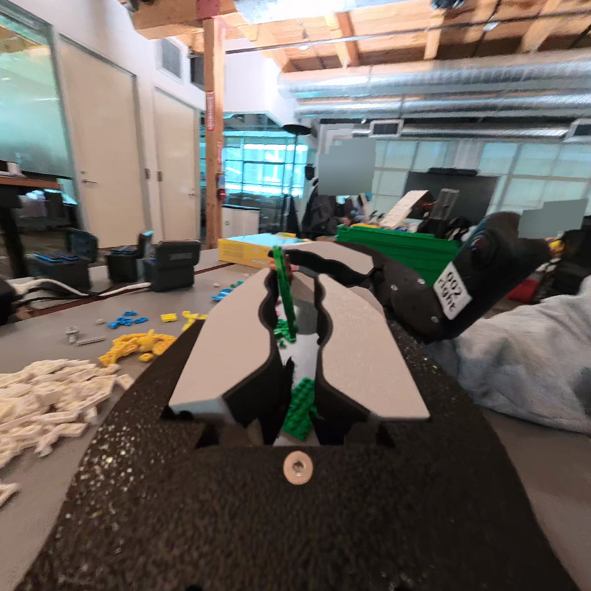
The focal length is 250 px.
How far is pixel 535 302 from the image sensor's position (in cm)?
281.3

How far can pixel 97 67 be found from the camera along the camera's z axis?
3.115 metres

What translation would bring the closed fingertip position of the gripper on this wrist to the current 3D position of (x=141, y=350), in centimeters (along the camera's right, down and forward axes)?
(-15.8, 6.7, 11.2)

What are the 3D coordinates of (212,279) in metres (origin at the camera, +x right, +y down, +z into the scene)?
(-0.174, -0.033, 0.521)

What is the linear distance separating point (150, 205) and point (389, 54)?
475.8 centimetres

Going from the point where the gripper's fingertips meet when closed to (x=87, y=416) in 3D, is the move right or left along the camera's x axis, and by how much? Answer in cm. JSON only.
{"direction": "left", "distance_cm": 14.5}

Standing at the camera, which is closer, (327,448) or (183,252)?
(327,448)

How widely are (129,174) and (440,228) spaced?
4.386 metres

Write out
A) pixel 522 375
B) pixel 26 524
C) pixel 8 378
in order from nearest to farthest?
pixel 26 524 < pixel 8 378 < pixel 522 375

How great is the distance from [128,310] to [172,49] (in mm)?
5502

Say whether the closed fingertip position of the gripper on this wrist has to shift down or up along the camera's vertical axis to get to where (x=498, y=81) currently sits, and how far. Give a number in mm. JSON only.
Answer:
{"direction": "up", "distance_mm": 2995}

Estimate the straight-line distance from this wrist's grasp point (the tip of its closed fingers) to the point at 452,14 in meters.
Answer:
5.049

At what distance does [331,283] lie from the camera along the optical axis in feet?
0.381

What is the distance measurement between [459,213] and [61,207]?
6.235 meters

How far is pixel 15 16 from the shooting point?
8.043ft

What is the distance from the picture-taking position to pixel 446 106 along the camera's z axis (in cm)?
425.8

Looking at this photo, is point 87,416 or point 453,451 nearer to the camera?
point 453,451

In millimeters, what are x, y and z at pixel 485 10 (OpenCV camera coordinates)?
(2305, -3453, 3002)

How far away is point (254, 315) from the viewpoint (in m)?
0.095

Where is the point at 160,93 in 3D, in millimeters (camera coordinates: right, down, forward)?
(-2124, -3177, 3892)

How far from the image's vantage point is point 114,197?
143.58 inches

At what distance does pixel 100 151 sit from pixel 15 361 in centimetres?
441.7

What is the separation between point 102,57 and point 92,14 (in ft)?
1.278

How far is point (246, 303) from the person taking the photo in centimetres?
10.2

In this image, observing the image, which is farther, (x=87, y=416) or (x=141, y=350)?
(x=141, y=350)

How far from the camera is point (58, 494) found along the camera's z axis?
0.441 ft

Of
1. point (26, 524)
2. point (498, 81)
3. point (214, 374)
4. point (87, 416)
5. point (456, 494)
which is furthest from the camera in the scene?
point (498, 81)
